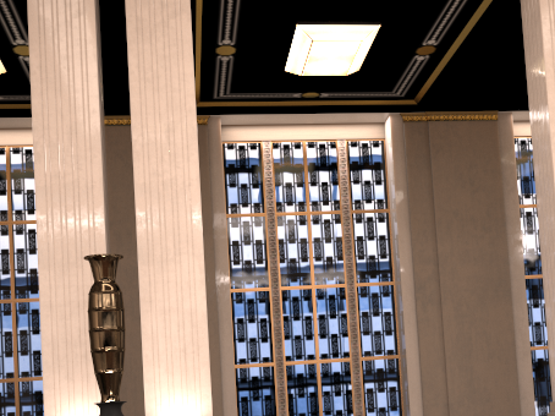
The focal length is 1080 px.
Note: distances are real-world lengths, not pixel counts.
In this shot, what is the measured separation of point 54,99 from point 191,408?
11.8 feet

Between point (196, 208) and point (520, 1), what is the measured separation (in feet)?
17.7

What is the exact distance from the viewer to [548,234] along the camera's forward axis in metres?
12.6

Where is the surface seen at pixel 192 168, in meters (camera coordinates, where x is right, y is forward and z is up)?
(-0.91, 12.06, 0.42)

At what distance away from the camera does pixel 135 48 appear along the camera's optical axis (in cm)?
1226

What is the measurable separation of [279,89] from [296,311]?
12.8 ft

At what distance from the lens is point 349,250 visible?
1950 centimetres

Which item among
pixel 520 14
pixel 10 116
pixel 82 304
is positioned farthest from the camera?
pixel 10 116

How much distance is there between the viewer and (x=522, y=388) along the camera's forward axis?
18703 mm

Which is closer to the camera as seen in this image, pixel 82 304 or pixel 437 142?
pixel 82 304

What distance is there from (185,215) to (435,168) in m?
8.28

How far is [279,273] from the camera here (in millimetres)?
19339

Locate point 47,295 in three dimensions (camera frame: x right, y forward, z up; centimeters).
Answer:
(-240, 1168, -94)

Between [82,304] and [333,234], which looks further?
[333,234]

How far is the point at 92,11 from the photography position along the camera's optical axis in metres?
12.3

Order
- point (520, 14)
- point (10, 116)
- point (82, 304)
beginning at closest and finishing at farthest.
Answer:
point (82, 304) < point (520, 14) < point (10, 116)

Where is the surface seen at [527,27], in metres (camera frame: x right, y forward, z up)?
(3.08, 13.25, 2.22)

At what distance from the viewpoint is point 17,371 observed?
18.7 metres

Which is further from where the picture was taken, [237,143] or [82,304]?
[237,143]

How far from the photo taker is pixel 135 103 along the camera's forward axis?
478 inches

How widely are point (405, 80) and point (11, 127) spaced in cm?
682

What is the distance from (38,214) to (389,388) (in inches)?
358

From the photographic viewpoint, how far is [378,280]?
19464mm
